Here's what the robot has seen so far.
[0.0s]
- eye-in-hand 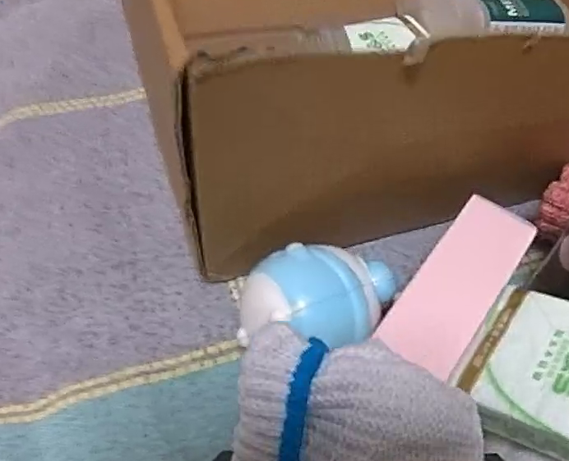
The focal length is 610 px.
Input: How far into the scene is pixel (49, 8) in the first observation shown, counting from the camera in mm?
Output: around 350 millimeters
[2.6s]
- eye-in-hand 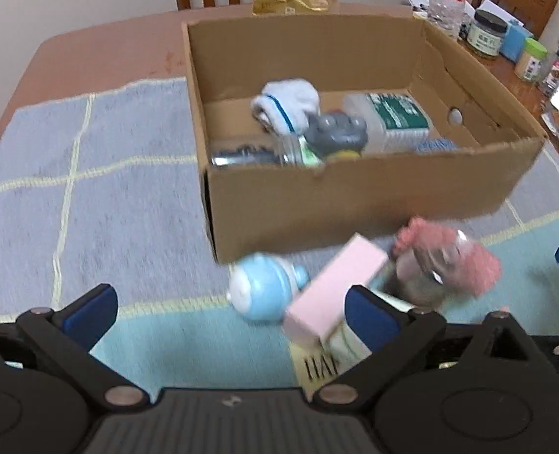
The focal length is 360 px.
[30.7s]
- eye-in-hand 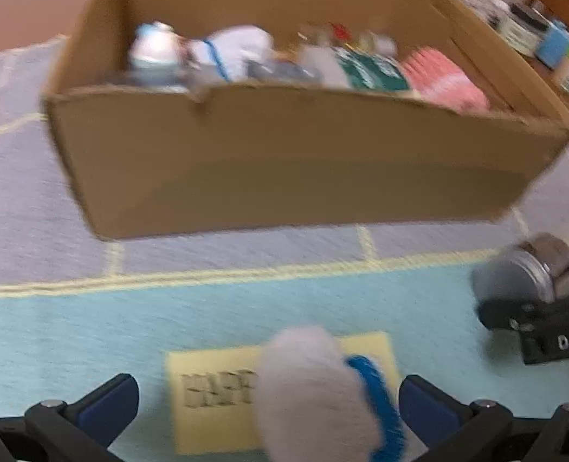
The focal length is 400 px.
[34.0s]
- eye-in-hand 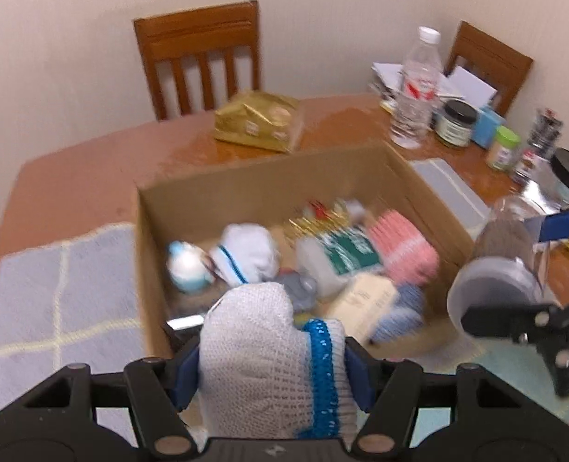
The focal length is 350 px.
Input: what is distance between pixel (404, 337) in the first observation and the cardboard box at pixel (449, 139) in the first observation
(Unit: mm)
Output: around 71 millimeters
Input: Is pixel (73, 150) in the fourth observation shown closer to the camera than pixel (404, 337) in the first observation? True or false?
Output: false
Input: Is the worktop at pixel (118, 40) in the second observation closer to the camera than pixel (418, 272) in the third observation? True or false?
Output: false
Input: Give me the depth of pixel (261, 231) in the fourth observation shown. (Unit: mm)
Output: around 366 millimeters
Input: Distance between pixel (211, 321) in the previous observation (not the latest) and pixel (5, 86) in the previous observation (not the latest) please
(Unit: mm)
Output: around 309 millimeters
